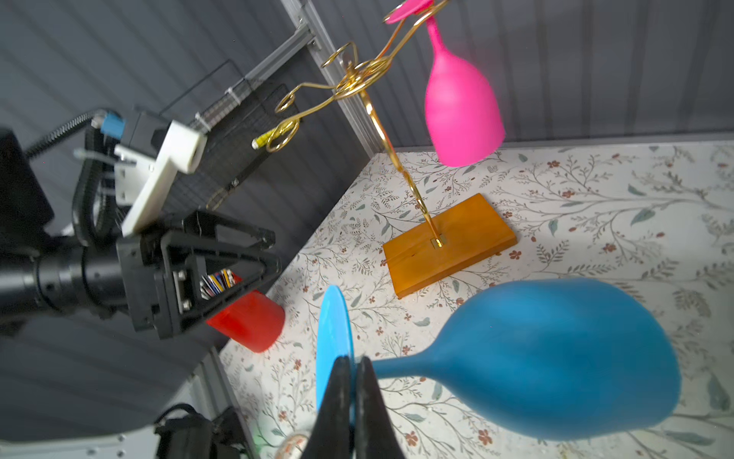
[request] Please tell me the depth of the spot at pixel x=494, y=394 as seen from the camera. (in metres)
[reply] I'd say 0.118 metres.
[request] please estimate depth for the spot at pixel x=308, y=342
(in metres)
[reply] Somewhere near 0.514 metres.
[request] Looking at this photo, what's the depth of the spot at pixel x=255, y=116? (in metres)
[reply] The camera is 0.625 metres from the spot at pixel x=255, y=116.
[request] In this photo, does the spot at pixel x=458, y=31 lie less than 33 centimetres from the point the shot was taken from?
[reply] Nope.
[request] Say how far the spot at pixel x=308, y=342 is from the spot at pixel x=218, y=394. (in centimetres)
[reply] Straight line: 23.4 centimetres.
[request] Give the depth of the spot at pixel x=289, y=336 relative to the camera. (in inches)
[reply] Around 21.7 inches.
